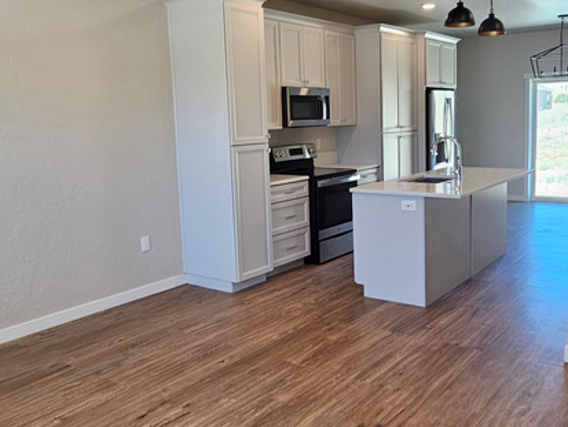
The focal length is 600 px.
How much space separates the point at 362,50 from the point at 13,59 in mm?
3495

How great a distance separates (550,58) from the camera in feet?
25.6

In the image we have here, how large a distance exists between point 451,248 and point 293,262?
1.53 metres

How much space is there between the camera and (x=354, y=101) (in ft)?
20.6

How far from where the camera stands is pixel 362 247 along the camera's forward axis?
14.5 ft

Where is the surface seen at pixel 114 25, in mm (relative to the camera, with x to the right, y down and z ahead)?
(-1177, -1330, 4344)

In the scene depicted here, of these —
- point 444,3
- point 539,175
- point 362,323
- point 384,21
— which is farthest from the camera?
point 539,175

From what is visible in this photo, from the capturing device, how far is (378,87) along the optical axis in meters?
6.12

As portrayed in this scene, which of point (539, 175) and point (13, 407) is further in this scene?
point (539, 175)

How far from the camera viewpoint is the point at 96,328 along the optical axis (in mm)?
4099

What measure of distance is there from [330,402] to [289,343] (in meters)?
0.81

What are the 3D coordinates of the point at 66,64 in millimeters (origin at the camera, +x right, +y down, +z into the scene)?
(-1419, -990, 4098)

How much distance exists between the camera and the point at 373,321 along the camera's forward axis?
3.94 meters

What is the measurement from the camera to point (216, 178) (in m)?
4.68

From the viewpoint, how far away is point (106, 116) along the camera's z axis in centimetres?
436

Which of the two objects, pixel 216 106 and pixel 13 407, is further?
pixel 216 106

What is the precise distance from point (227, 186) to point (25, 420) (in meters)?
2.22

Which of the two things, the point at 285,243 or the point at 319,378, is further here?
the point at 285,243

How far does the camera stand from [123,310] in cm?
446

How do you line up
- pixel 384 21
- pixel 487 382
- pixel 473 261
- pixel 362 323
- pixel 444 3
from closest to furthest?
pixel 487 382 < pixel 362 323 < pixel 473 261 < pixel 444 3 < pixel 384 21

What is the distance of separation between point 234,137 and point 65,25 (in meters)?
1.35

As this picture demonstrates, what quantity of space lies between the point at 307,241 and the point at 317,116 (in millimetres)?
1196

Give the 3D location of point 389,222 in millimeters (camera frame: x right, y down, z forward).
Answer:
(767, 62, 4225)
